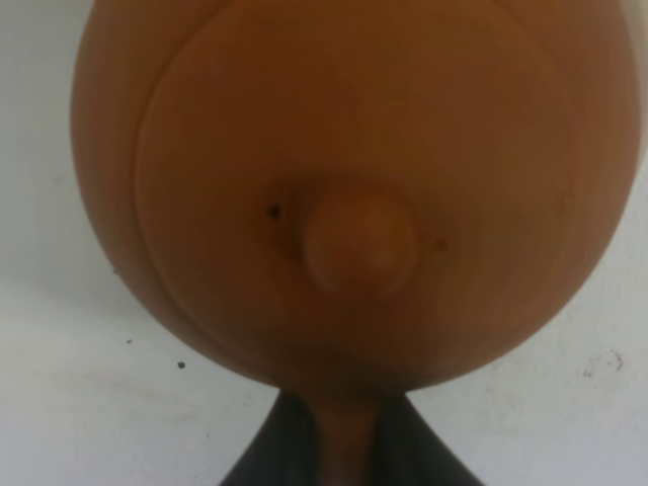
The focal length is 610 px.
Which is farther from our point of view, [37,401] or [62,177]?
[37,401]

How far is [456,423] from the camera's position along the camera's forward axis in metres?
0.188

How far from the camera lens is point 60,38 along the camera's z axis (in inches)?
5.36

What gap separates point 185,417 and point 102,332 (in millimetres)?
39

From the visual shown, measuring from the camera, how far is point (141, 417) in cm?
19.4

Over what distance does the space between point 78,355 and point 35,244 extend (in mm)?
38

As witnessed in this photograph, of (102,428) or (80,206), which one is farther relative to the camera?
(102,428)

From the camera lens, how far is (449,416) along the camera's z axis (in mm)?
187

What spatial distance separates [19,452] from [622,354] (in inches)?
7.40

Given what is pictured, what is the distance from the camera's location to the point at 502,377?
7.09 inches

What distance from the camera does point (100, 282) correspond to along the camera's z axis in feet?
0.551

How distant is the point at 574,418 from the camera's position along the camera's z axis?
0.605ft

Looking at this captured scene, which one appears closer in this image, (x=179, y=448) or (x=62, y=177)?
(x=62, y=177)

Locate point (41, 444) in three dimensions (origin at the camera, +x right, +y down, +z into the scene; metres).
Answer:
(-0.091, 0.066, 0.202)

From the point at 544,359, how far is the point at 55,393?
14.6cm

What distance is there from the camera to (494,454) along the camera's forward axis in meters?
0.194

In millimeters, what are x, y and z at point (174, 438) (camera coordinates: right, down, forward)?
(-47, 63, 198)

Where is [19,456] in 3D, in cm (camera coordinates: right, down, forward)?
(-9.9, 7.1, 20.4)

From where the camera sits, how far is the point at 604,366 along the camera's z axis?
0.174 metres

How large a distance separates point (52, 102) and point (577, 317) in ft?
0.472
